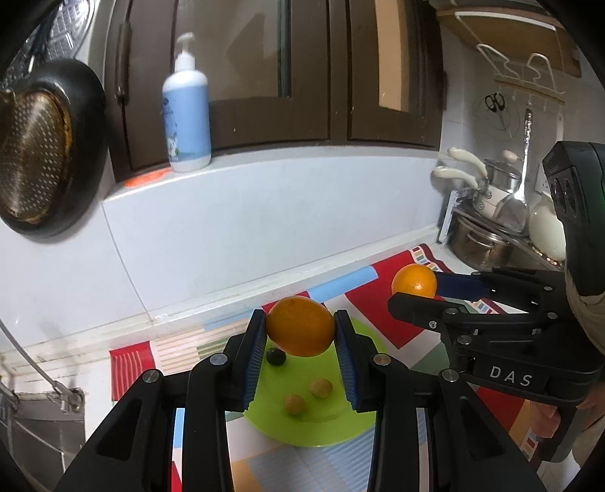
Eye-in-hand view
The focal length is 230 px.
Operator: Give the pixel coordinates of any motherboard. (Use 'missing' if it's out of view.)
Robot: missing
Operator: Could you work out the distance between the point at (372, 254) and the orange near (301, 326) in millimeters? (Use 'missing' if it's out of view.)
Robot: 397 mm
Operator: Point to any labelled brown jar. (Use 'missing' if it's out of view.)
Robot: missing
